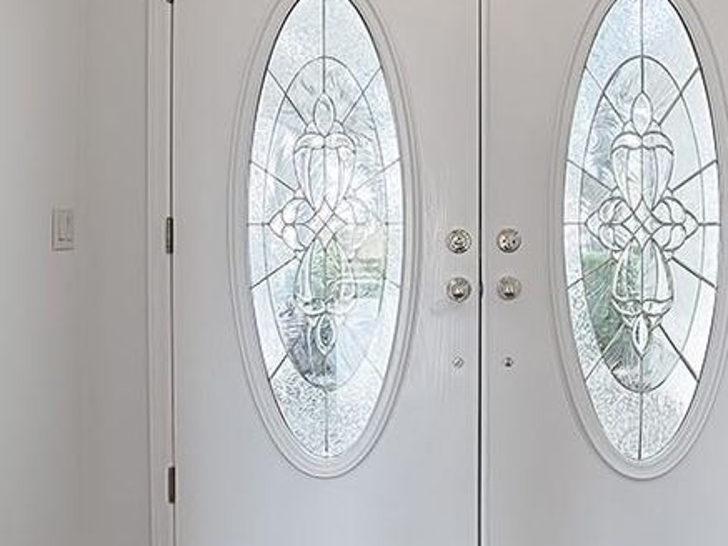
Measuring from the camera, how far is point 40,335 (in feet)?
10.2

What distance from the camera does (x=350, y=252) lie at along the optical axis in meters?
3.40

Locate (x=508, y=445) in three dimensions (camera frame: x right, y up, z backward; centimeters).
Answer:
(41, -49, -336)

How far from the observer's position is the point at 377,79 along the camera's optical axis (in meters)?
3.38

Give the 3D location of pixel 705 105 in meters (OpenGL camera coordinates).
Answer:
(0.97, 0.47, -3.33)

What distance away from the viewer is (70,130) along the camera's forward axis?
3.31 m

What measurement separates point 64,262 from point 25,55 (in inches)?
23.1

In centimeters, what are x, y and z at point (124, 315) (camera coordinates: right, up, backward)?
(-69, -12, -344)

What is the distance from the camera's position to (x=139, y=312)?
3.44 metres

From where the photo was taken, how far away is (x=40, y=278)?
311 centimetres

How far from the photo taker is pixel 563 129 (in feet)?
10.9

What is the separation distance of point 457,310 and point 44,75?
1.28 m

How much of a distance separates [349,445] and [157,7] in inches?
53.6

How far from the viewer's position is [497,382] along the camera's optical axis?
3.36m

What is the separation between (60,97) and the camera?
128 inches

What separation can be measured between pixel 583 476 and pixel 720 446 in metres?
0.40

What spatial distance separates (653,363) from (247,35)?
4.88 feet

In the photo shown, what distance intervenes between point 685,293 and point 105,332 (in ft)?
5.45
